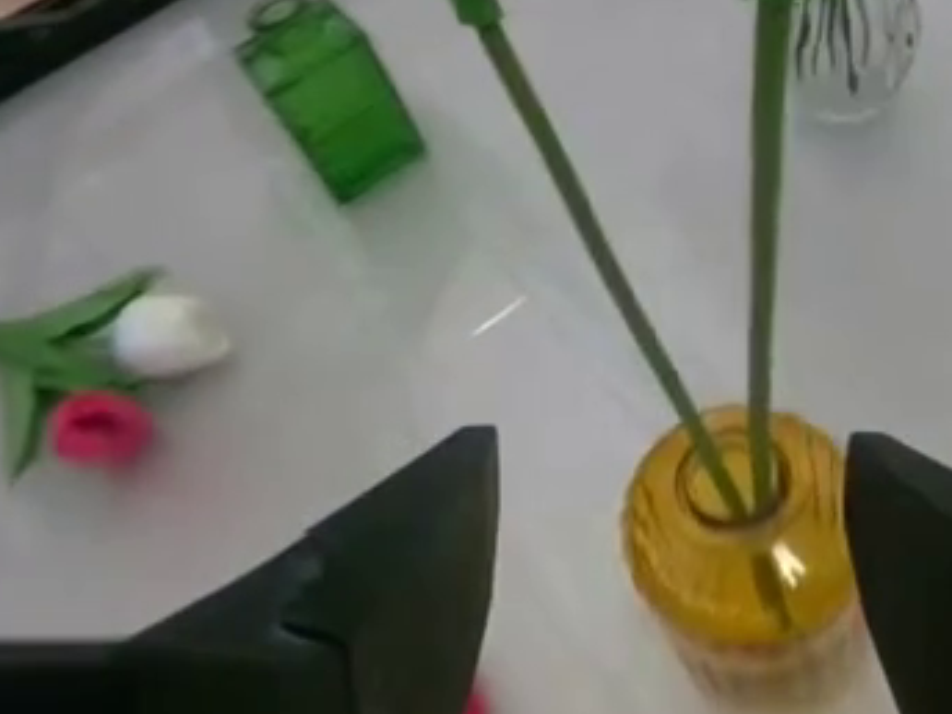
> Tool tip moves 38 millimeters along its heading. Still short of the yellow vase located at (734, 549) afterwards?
Yes.
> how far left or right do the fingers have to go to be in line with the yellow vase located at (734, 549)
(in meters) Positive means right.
0.020
